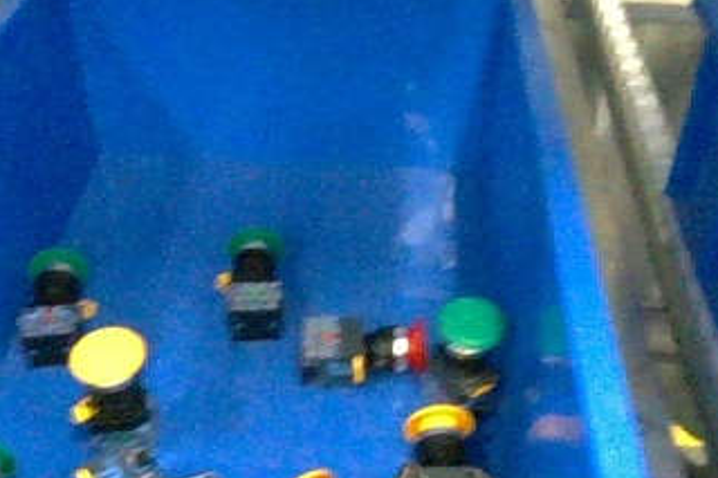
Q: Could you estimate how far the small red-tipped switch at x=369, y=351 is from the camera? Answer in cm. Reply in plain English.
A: The small red-tipped switch at x=369, y=351 is at a depth of 56.7 centimetres.
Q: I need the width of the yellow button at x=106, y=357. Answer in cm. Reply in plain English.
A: The breadth of the yellow button at x=106, y=357 is about 4.6 centimetres.
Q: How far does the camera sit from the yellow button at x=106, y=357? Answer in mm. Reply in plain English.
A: The camera is separated from the yellow button at x=106, y=357 by 516 millimetres.
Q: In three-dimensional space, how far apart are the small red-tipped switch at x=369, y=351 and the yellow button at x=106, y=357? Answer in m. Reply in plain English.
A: The actual distance between the small red-tipped switch at x=369, y=351 and the yellow button at x=106, y=357 is close to 0.160 metres.
